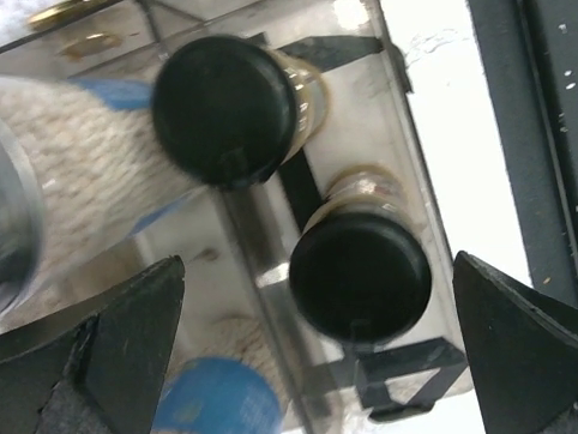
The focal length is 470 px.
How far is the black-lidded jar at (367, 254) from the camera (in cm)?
13.1
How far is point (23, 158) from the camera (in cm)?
10.3
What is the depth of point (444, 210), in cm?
23.1
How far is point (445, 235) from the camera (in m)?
0.23
